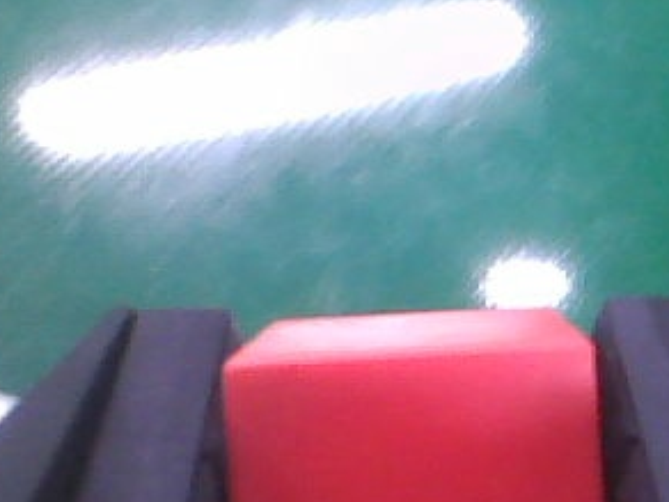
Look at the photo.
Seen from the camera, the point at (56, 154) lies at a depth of 427 millimeters.
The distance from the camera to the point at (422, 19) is 442 millimeters.
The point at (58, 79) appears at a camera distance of 442 millimeters.
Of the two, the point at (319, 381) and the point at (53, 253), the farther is the point at (53, 253).
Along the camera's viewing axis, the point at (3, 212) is 418 millimeters out.
